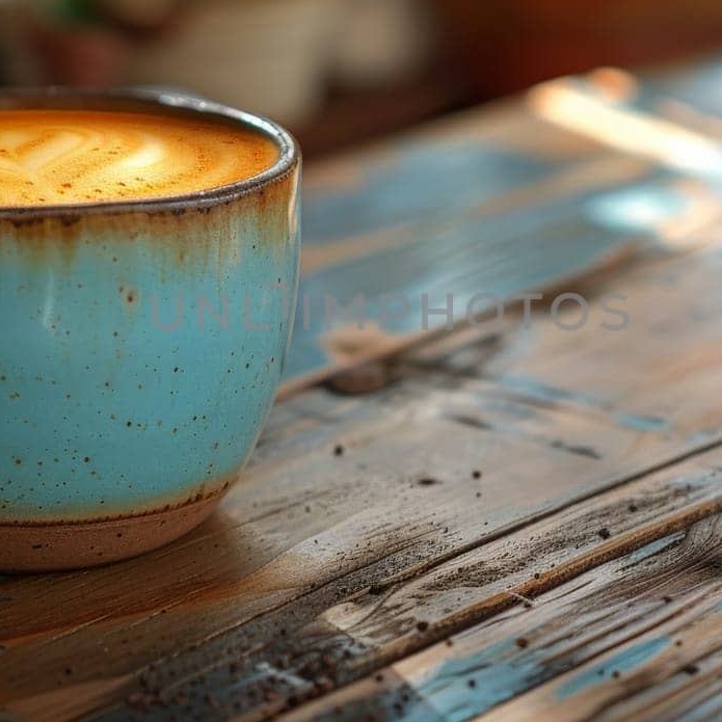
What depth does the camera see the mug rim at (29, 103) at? 528 mm.
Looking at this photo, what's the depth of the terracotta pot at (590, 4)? 1201 mm.
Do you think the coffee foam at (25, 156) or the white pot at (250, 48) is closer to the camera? The coffee foam.
